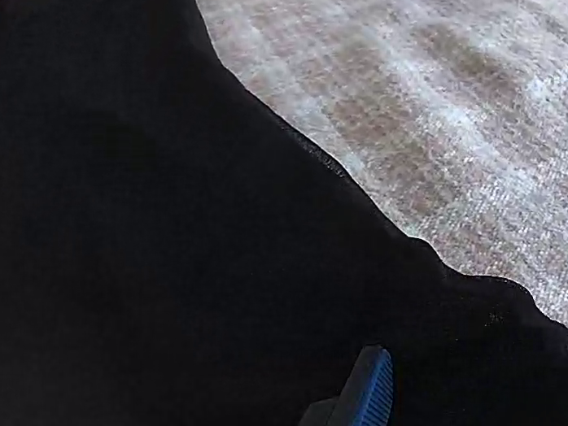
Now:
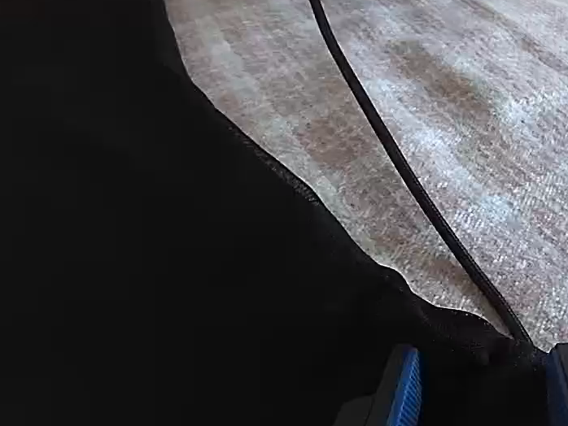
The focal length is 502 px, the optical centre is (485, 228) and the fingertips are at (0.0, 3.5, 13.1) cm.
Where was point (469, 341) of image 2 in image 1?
[493, 305]
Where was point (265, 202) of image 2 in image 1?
[296, 175]
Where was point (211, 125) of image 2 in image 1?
[238, 105]
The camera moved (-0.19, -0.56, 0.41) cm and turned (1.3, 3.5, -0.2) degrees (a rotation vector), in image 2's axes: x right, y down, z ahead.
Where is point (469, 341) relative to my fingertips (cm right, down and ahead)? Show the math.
Same point in image 1: (493, 305)
Lens distortion: small
With the camera's turn undone = (493, 305) rotated by (-1.3, -3.5, 0.2) degrees = (462, 317)
Shift in y = 317 − 341 = -24 px
Pixels from centre = 317 − 228 = 89 px
Depth = (focal length × move down − pixels from centre × move ahead) / shift = (502 × (-0.56) − 89 × 0.41) / (-24) = (-281.12 − 36.49) / (-24) = -317.61 / (-24) = 13.2 cm
Right of the camera = (x − centre x) × depth / focal length = (469 − 485) × 13.2 / 502 = -0.4 cm
Down from the camera = (y − centre y) × depth / focal length = (341 − 228) × 13.2 / 502 = 3.0 cm
Offset = (right, down, depth) − fingertips = (-0.4, 3.0, 13.2) − (0.0, 3.5, 13.1) = (-0.4, -0.5, 0.1) cm
Between the fingers? yes
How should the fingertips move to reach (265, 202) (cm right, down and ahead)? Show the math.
Same point in image 1: (296, 175)
Lens distortion: too large to triangulate
Depth by eye ≈ 14.4 cm
Right of the camera ≈ -6.8 cm
Down from the camera ≈ -0.8 cm
Offset = (right, down, depth) − fingertips = (-6.8, -0.8, 14.4) − (0.0, 3.5, 13.1) = (-6.8, -4.3, 1.3) cm
Between the fingers? no
